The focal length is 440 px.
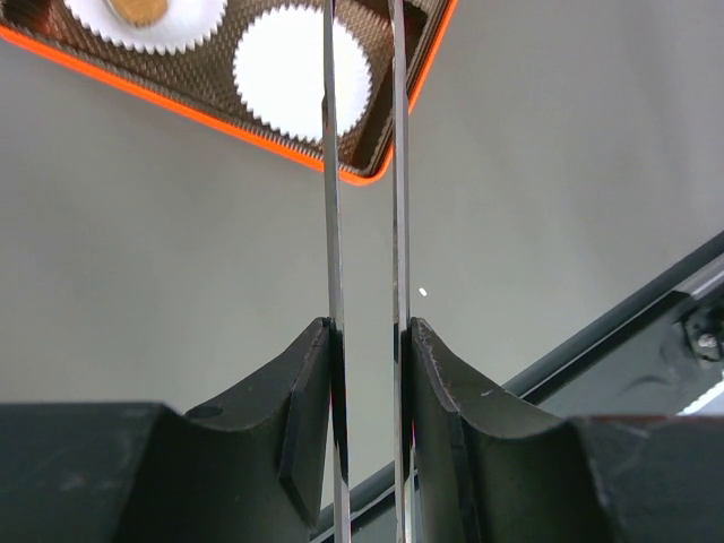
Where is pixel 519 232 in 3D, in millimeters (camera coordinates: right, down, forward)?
(121, -32, 350)

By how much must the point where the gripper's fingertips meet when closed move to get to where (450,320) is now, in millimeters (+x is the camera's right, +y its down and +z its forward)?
(66, 20, 205)

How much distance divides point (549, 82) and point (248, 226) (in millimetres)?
242

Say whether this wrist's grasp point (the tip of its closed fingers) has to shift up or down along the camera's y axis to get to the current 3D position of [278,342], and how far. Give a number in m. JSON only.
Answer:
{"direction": "down", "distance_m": 0.031}

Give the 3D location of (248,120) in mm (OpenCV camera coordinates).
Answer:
(-66, -84, 245)

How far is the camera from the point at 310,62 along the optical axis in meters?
0.25

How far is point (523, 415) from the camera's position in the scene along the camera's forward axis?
7.0 centimetres

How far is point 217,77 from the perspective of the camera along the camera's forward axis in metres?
0.25

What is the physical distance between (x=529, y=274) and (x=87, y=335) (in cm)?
32.7

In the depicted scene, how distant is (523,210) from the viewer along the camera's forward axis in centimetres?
34.6

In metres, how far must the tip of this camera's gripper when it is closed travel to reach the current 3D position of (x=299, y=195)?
0.17

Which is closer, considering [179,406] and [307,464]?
[307,464]

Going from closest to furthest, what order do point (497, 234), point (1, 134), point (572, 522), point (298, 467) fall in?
point (572, 522) < point (298, 467) < point (1, 134) < point (497, 234)

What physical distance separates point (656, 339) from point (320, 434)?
0.43 meters

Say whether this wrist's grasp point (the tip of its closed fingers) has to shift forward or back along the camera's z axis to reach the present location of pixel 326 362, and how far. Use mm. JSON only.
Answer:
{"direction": "back", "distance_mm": 35}

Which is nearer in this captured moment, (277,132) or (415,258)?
(277,132)

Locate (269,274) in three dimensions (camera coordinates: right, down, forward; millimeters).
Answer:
(-68, 1, 305)

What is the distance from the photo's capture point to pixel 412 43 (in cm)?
24.9

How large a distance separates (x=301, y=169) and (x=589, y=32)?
23.6cm

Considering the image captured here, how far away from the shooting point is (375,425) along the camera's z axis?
362mm

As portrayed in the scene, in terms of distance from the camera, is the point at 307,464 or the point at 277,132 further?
the point at 277,132

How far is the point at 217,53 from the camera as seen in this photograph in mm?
245

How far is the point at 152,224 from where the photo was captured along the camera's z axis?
27.6 cm

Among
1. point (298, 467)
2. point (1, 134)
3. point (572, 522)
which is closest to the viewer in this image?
point (572, 522)

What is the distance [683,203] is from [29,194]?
19.48 inches

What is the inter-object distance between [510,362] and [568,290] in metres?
0.08

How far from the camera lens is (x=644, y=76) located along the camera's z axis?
1.126 feet
